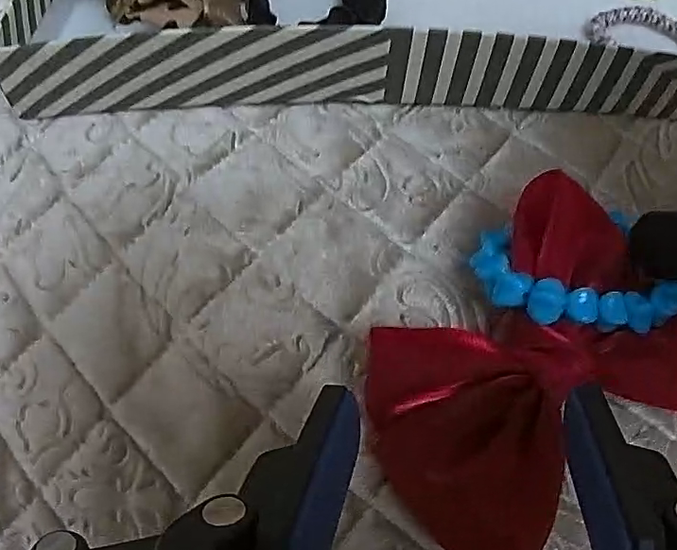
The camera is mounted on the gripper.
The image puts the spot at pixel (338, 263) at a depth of 173 mm.
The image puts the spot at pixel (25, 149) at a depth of 197 mm.
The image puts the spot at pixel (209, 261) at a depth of 173 mm.
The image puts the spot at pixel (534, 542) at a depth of 117 mm.
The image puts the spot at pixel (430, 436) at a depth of 132 mm.
